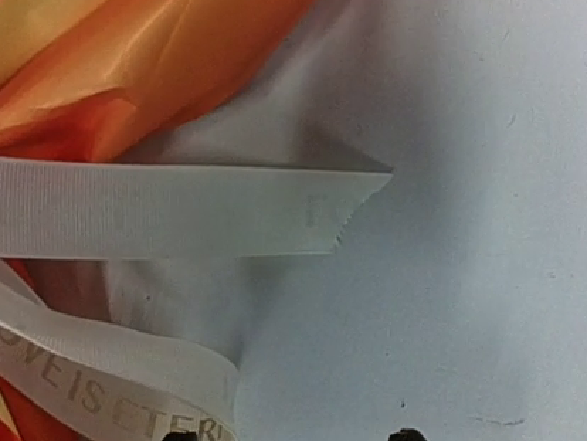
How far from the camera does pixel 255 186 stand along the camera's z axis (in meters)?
0.135

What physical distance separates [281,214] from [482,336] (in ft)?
0.227

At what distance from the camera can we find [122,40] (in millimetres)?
88

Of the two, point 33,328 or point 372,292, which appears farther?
point 372,292

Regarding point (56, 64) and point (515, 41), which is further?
point (515, 41)

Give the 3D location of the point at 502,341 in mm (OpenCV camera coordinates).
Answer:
(62, 36, 133)

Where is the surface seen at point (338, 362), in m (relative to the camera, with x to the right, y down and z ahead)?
(0.013, 0.041, 0.138)

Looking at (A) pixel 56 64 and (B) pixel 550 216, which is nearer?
(A) pixel 56 64

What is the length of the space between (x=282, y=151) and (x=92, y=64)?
0.070 meters

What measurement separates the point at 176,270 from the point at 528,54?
13.3cm

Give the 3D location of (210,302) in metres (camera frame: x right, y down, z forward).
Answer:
(-0.025, 0.025, 0.143)

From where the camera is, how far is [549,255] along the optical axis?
13.5cm

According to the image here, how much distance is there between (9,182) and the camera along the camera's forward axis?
0.094 metres

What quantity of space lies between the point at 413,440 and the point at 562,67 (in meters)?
0.127

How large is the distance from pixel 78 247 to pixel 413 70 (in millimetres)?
110

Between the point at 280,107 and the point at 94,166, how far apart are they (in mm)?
64

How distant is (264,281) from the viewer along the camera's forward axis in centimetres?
14.3

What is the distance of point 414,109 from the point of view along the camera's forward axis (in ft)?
0.473

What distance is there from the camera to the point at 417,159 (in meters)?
0.142

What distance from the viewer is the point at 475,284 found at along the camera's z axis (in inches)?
5.36

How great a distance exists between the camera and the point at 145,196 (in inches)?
4.49
